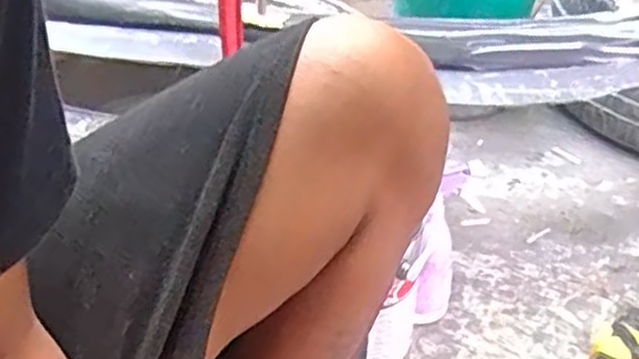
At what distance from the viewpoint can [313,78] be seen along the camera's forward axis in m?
0.389

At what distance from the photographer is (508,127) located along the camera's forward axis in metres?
1.389

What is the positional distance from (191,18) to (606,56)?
479 mm

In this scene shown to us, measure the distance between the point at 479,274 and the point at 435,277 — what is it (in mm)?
161

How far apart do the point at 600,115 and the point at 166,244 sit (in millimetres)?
1103

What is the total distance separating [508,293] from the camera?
990 millimetres

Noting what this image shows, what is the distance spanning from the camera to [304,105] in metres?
0.392

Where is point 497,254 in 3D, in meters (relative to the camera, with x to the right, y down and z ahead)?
(0.257, 0.108, 1.056)

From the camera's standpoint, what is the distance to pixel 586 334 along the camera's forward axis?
3.021ft

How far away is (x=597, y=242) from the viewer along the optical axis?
108.8 centimetres

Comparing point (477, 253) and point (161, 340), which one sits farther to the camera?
point (477, 253)

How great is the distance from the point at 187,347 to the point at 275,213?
0.086 metres

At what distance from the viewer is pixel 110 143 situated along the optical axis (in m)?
0.411

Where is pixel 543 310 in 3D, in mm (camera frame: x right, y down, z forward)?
(297, 174, 961)

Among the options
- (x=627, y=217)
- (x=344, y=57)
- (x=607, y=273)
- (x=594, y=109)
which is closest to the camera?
(x=344, y=57)

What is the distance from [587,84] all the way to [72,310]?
2.172 feet

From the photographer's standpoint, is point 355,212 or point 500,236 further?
point 500,236

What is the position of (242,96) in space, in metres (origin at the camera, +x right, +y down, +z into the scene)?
(-0.040, -0.043, 0.407)

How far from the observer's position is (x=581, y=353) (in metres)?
0.891

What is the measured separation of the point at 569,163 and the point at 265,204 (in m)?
1.017

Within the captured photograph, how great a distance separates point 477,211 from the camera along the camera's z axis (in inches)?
45.42

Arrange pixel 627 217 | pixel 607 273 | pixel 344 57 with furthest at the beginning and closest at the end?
pixel 627 217
pixel 607 273
pixel 344 57
